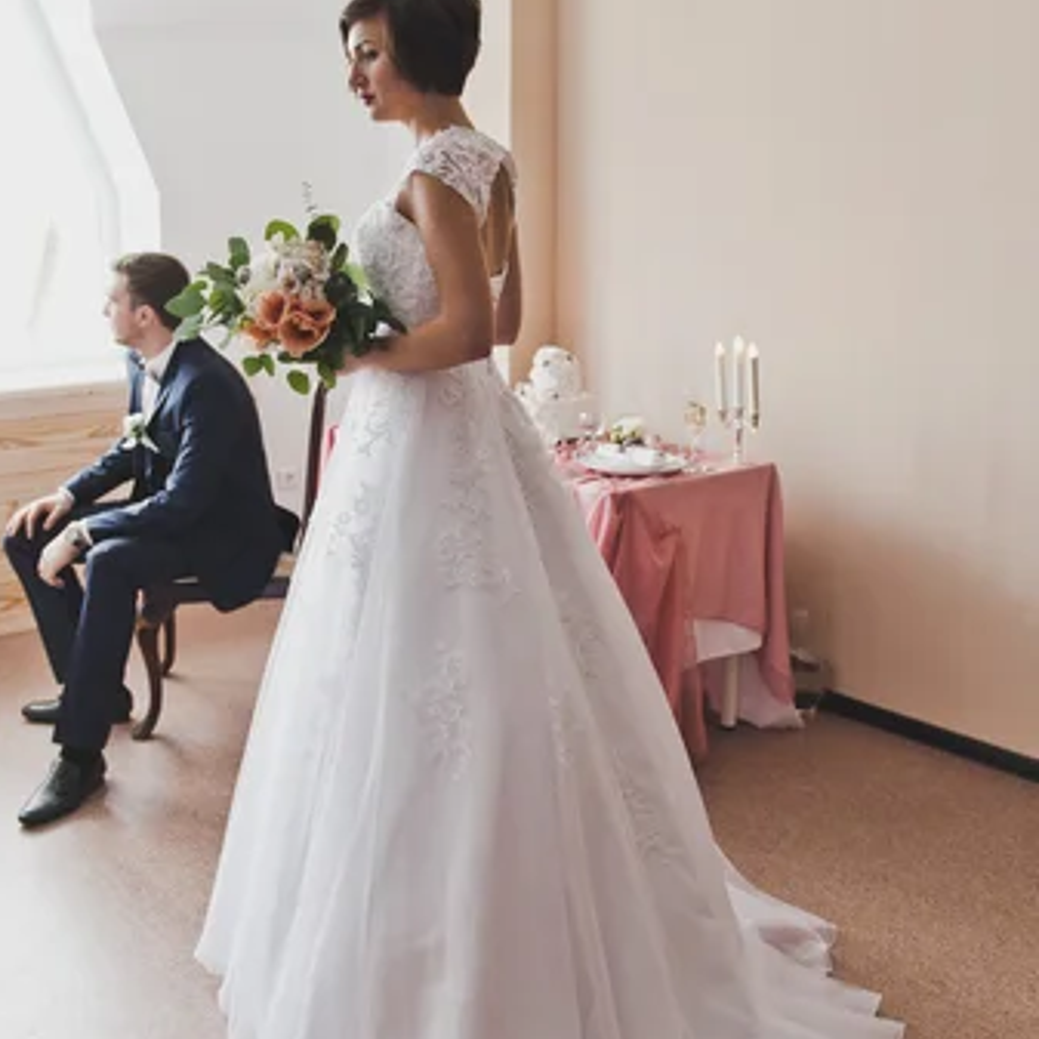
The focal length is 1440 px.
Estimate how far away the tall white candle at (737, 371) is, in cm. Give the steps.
Edge pixels: (738, 335), (738, 416)
Physical size ≈ 21.0 cm
Size in the image = 416 − 335 = 81 px
Depth = focal length × physical size ÷ size in the image = 1440 × 21.0 ÷ 81 = 373.3 cm
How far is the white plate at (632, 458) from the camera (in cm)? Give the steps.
Edge pixels: (580, 457), (684, 466)
Physical size ≈ 26.4 cm
Size in the image = √((684 − 580)² + (466 − 457)²) = 104 px
Depth = focal length × physical size ÷ size in the image = 1440 × 26.4 ÷ 104 = 365.5 cm
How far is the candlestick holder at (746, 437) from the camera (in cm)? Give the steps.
Edge pixels: (733, 410), (733, 468)
Physical size ≈ 15.2 cm
Size in the image = 468 − 410 = 58 px
Depth = focal length × physical size ÷ size in the image = 1440 × 15.2 ÷ 58 = 377.4 cm
